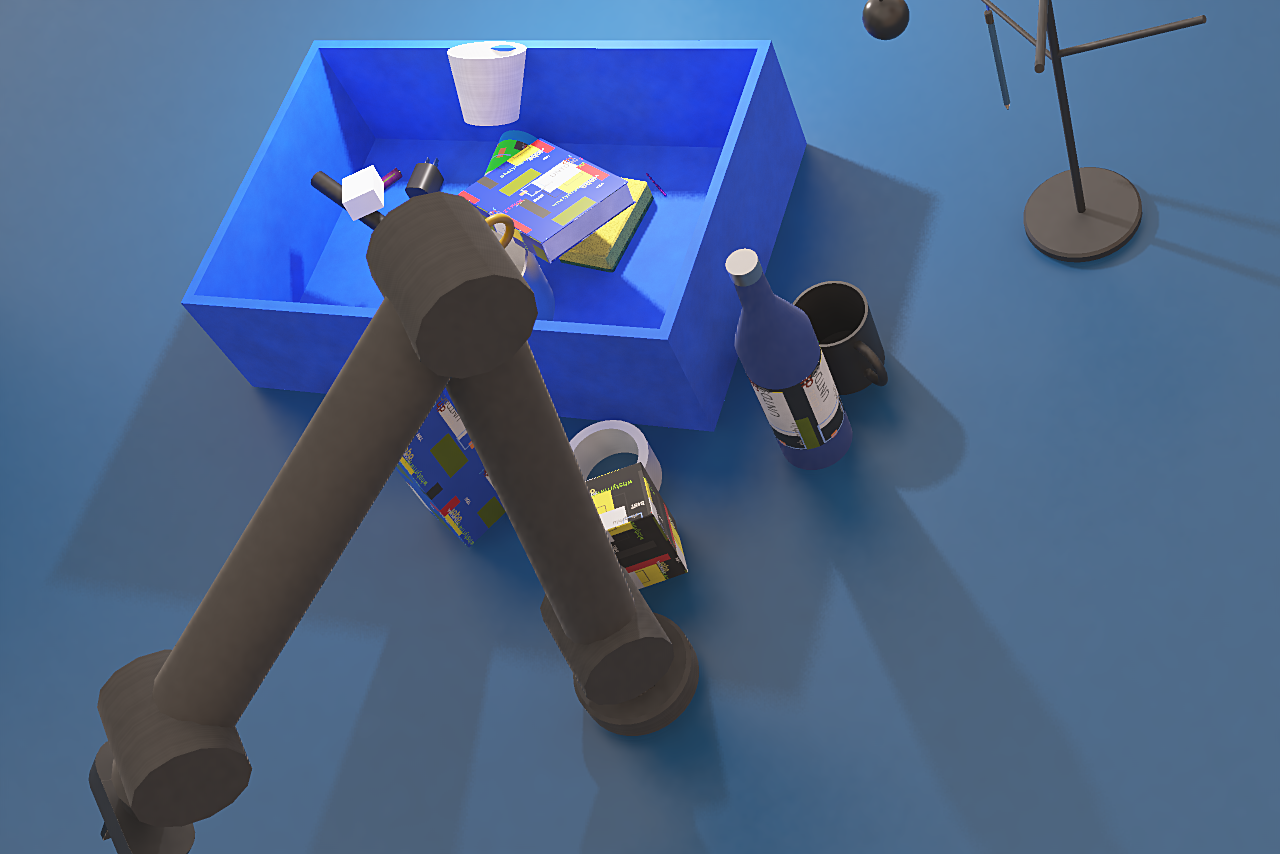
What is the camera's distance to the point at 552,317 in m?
2.019

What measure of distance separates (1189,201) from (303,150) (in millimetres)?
1036

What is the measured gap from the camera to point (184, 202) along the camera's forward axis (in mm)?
2338

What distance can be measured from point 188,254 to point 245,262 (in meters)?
0.253

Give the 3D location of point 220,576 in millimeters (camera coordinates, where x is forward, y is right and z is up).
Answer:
(1307, -312, -111)

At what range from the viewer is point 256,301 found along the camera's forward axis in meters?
1.944

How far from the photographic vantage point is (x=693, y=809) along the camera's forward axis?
1.640 meters

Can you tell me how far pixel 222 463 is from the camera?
2061mm

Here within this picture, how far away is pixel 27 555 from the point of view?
2.077m

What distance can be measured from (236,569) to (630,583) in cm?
46.3

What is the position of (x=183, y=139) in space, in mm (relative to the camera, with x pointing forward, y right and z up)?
(2411, -626, 394)

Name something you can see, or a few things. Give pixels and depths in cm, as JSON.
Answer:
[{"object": "ball", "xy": [885, 18], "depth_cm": 157.6}, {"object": "box", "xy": [638, 525], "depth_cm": 169.9}]

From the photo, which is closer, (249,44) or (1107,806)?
(1107,806)

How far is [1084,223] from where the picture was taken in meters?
1.849

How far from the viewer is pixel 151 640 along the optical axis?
1950 millimetres

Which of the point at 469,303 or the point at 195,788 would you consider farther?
the point at 195,788

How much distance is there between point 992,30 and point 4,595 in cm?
128.1
